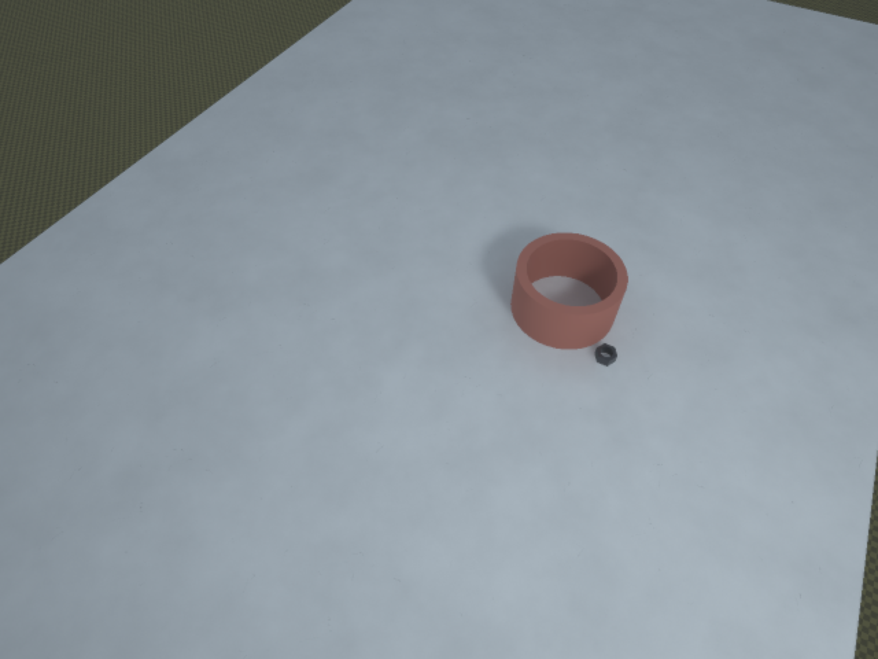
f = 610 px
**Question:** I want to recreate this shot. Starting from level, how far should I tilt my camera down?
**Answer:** 53°

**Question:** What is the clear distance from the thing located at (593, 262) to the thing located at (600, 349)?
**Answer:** 0.3 inches

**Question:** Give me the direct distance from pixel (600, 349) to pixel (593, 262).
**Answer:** 3.2 inches

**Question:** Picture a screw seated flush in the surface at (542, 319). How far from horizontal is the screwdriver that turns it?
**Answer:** 0°

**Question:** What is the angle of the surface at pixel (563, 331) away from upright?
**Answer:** 0°

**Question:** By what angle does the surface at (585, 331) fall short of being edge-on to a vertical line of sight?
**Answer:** 0°

